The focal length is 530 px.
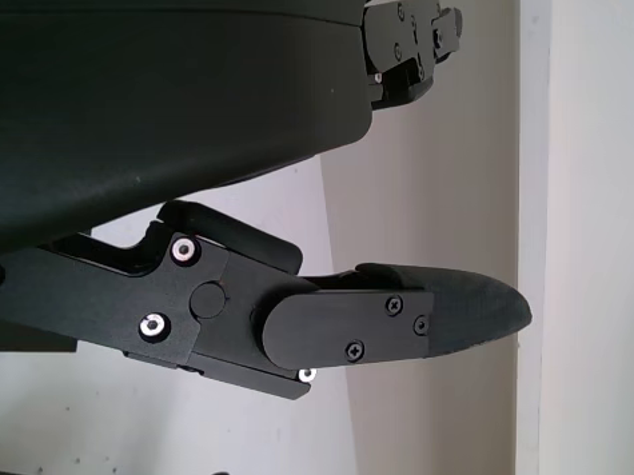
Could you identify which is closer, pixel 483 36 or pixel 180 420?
pixel 180 420

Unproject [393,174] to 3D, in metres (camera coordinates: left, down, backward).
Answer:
(-0.077, -0.064, -0.528)

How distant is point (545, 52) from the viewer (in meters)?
0.430

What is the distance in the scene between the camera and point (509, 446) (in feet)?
1.910

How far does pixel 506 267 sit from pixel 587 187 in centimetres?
10.5

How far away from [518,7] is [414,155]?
156mm

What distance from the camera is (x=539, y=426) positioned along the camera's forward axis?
553 mm

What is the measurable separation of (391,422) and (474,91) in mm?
393

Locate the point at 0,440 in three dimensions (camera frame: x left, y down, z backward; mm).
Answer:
(132, 85, -218)

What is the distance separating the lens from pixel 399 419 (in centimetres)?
62.5

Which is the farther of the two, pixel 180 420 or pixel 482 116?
pixel 482 116

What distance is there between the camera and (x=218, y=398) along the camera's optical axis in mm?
370

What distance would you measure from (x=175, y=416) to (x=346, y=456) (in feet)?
1.162

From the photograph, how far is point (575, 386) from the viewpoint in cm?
52.7

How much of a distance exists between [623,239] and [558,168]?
8.9 centimetres

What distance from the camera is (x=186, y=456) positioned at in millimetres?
333

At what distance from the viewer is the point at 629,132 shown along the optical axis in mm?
441

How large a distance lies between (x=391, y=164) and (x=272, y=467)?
0.304m

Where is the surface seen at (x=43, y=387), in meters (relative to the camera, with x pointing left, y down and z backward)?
(0.125, 0.069, -0.238)

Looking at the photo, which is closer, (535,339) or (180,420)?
(180,420)

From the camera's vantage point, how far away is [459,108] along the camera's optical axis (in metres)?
0.484
